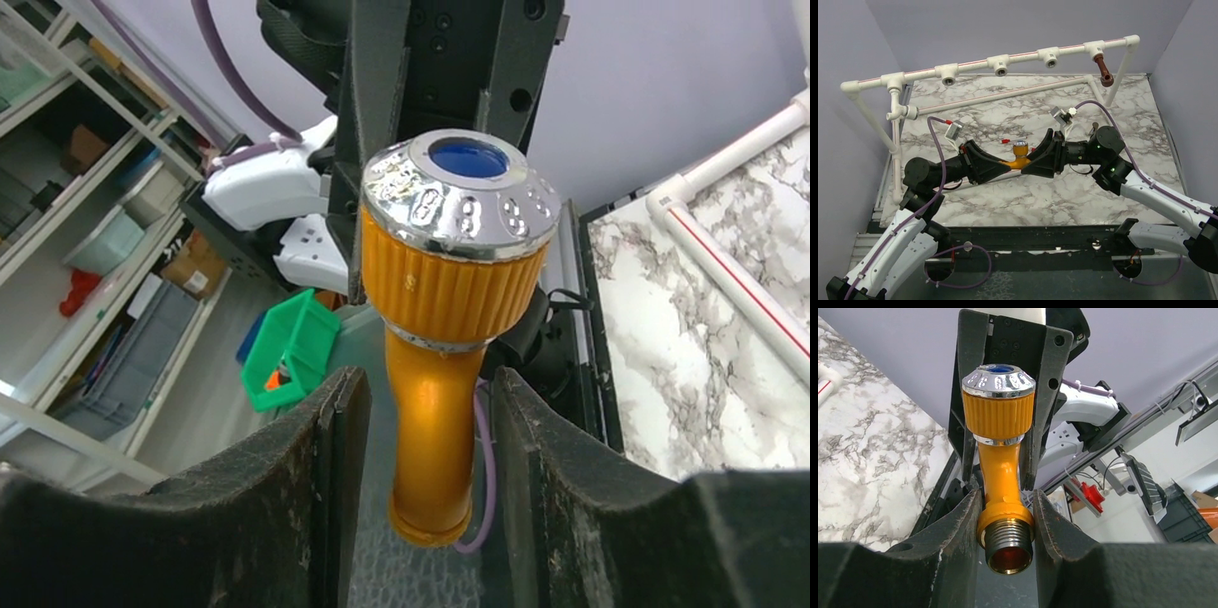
Between the orange spout at [432, 417] and the spot at pixel [192, 240], the lens is nearest to the orange spout at [432, 417].
The distance from the camera to the spot at pixel [34, 215] comes out to 218.0cm.
The z-distance from the camera to the spot at pixel [744, 431] is 39.6cm.
The distance from the camera to the spot at pixel [770, 231] is 49.0cm.
Relative to the camera, the spot at pixel [333, 175] sits at a depth of 22.4cm.
The straight-line distance between the spot at pixel [770, 231] and the spot at pixel [34, 215] is 244.1cm.
The estimated depth of the spot at pixel [537, 577] from the camera is 7.4cm.
